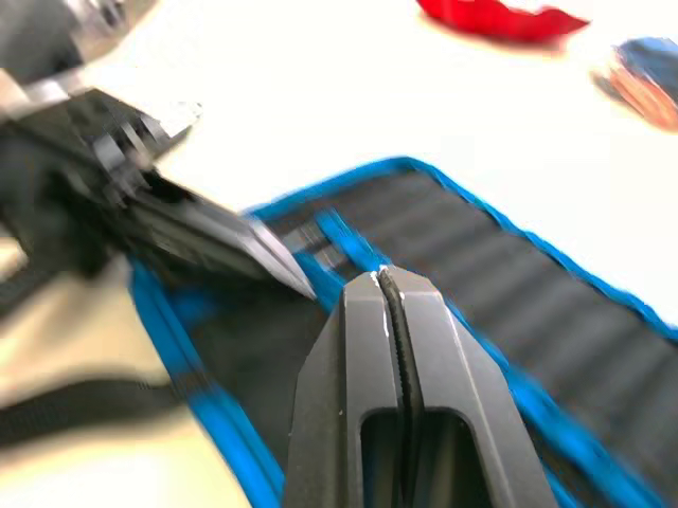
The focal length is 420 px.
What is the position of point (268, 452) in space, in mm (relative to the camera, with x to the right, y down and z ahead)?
(-21, 60, 123)

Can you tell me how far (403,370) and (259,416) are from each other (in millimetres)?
83

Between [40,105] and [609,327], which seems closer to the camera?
[40,105]

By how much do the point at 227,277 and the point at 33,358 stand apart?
0.218 feet

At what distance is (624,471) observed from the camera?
0.130 metres

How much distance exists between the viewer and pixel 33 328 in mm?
140

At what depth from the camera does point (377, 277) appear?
0.293 ft

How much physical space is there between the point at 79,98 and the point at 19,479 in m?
0.112

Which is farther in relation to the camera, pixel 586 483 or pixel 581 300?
pixel 581 300

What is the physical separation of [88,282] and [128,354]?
0.037 metres

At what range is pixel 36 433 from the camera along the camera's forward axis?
4.68 inches

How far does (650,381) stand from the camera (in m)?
0.155

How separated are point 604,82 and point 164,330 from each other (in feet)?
1.516

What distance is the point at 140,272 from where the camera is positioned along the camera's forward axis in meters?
0.159

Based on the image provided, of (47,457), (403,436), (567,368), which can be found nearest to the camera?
(403,436)

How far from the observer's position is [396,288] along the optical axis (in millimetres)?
78

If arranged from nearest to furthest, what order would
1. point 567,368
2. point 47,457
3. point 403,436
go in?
1. point 403,436
2. point 47,457
3. point 567,368

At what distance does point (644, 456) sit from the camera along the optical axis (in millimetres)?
135

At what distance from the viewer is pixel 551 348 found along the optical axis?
16.2 centimetres

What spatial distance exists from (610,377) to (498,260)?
0.218 feet

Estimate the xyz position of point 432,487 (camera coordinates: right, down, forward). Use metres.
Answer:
(0.014, 0.035, 0.061)

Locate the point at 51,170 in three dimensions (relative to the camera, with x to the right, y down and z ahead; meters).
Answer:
(-0.086, -0.024, 0.123)

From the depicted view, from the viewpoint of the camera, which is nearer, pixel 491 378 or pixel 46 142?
pixel 491 378
